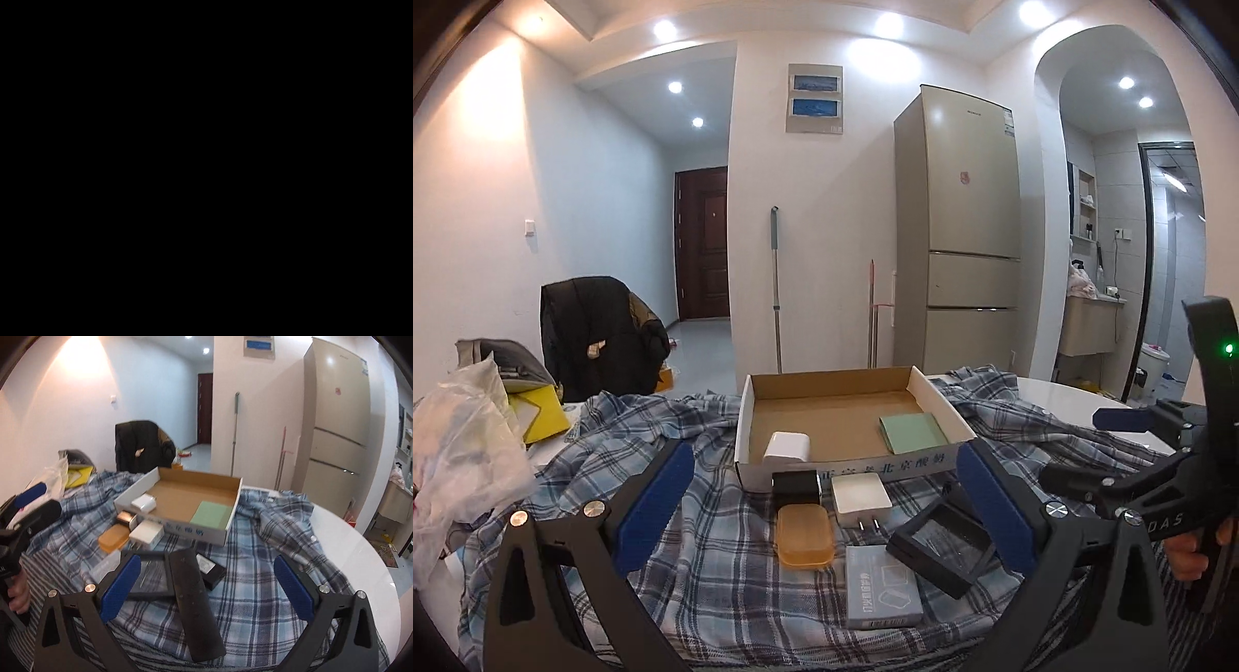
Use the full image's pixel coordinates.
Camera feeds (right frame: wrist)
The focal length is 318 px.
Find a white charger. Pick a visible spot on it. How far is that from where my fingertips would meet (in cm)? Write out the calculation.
Where the fingertips would meet: at (824, 431), depth ~ 13.1 cm
White charger: at (786, 448), depth ~ 30.2 cm
Forward = object depth - fingertip depth = 30.2 - 13.1 = 17.1 cm
Right of the fingertips ~ -3.8 cm
Down from the fingertips ~ 6.3 cm
Total distance = sqrt(forward**2 + right**2 + down**2) = sqrt(17.1**2 + (-3.8)**2 + 6.3**2) = 18.6 cm
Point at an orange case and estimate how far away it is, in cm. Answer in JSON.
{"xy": [804, 529], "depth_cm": 21.0}
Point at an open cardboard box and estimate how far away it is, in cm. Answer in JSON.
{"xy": [935, 401], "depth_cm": 38.3}
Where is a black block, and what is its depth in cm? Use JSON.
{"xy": [797, 486], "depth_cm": 24.8}
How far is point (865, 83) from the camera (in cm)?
138.6
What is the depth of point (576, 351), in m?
1.09
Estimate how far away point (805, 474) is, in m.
0.26
